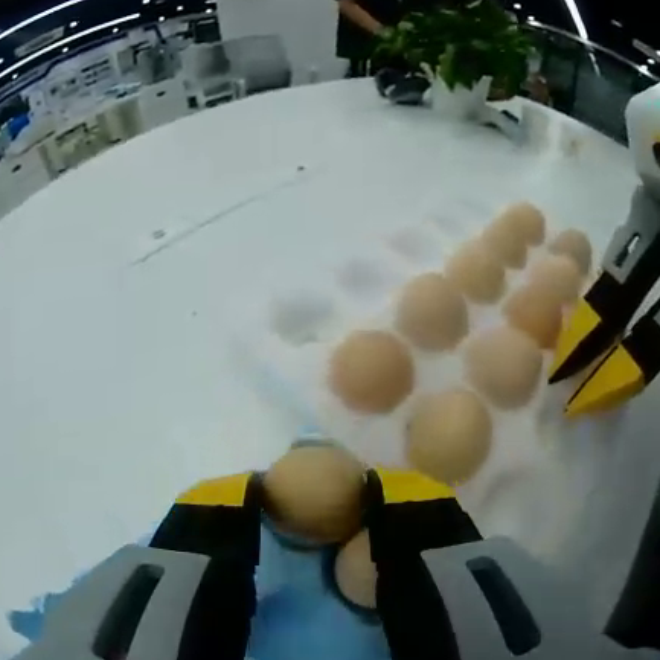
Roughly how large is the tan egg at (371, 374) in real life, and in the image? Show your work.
Actual span: about 3.9 cm
Endpoints: (371, 331), (371, 412)
Span in pixels = 412 - 331 = 81 px
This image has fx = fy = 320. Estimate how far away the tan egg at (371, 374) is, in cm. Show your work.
Distance = focal length * actual span / span in pixels = 320 * 3.9 / 81 = 15.4 cm
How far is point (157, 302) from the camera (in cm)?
25.4
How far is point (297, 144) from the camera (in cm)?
46.7
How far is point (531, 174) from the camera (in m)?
0.397
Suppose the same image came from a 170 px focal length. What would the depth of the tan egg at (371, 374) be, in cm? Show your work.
Distance = focal length * actual span / span in pixels = 170 * 3.9 / 81 = 8.2 cm
